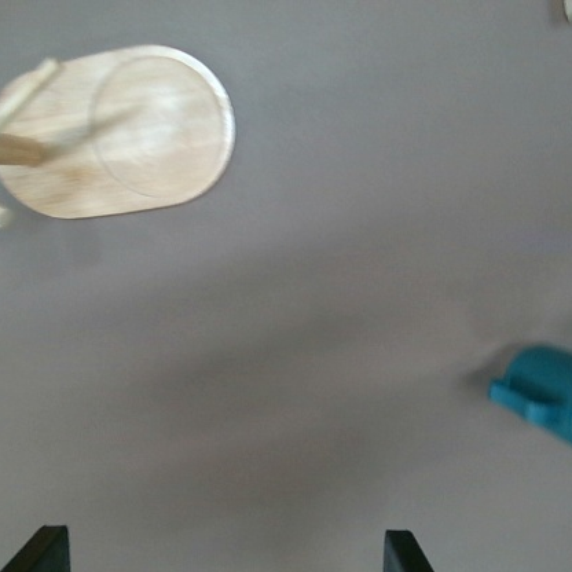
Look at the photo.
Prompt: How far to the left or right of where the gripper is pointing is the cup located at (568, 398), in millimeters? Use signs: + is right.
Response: +272

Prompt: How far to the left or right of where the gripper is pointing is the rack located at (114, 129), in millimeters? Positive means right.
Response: -122

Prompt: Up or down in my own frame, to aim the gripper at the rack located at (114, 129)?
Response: up

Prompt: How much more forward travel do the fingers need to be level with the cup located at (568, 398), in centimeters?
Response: 28.9

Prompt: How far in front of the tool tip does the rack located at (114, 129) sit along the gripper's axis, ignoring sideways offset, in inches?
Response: 12.9

